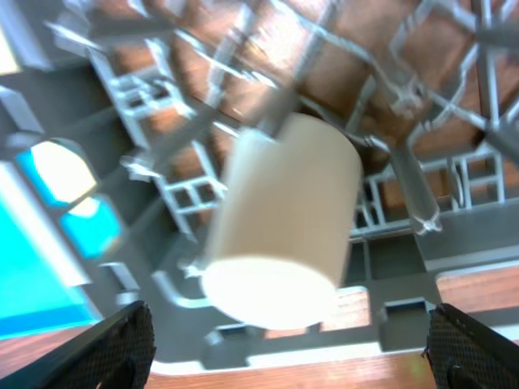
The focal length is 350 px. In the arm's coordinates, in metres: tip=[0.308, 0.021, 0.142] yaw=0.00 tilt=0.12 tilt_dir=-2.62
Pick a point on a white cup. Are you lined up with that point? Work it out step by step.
White cup: at (284, 216)
Spot straight below the gripper: (304, 214)
Offset right in the picture: about -0.008 m
Offset up in the picture: about -0.001 m
Picture right, in the arm's axes = (cos(yaw), sin(yaw)) = (cos(0.00), sin(0.00)) = (1.000, 0.000)
Picture up, in the arm's axes = (-sin(yaw), cos(yaw)) = (0.000, 1.000)
Move = offset right * picture right + offset up * picture up = -0.008 * (1.000, 0.000) + (-0.001) * (0.000, 1.000) = (-0.008, -0.001) m
Goal = tip + move = (0.308, 0.021) + (-0.008, -0.001) = (0.300, 0.020) m
Distance to move = sqrt((-0.008)^2 + (-0.001)^2) = 0.008 m
Lined up (within 0.02 m)? 0.008 < 0.02, so yes
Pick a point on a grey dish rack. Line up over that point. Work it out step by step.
Grey dish rack: at (466, 233)
Spot straight below the gripper: (304, 214)
Offset right in the picture: about 0.091 m
Offset up in the picture: about -0.041 m
Picture right, in the arm's axes = (cos(yaw), sin(yaw)) = (cos(0.00), sin(0.00)) = (1.000, 0.000)
Picture up, in the arm's axes = (-sin(yaw), cos(yaw)) = (0.000, 1.000)
Move = offset right * picture right + offset up * picture up = 0.091 * (1.000, 0.000) + (-0.041) * (0.000, 1.000) = (0.091, -0.041) m
Goal = tip + move = (0.308, 0.021) + (0.091, -0.041) = (0.399, -0.020) m
Distance to move = sqrt(0.091^2 + (-0.041)^2) = 0.100 m
Lined up already (within 0.02 m)? 0.100 >= 0.02, so no
